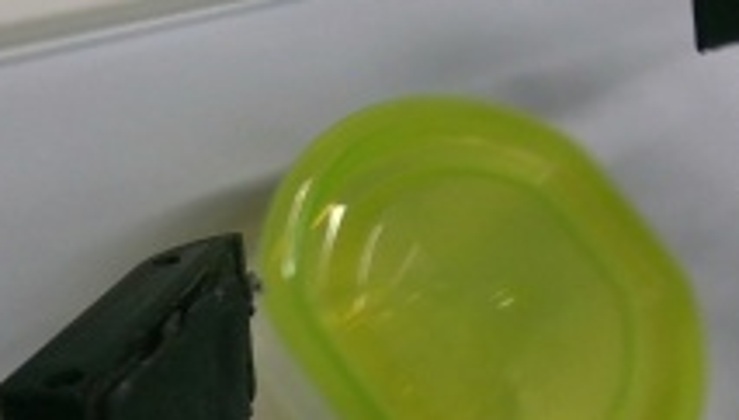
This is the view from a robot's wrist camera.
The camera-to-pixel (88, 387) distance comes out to 7 centimeters.
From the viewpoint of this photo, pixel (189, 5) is 25 centimeters away.
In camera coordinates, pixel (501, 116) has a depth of 19 centimeters.
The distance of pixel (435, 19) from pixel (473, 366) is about 18 centimeters.
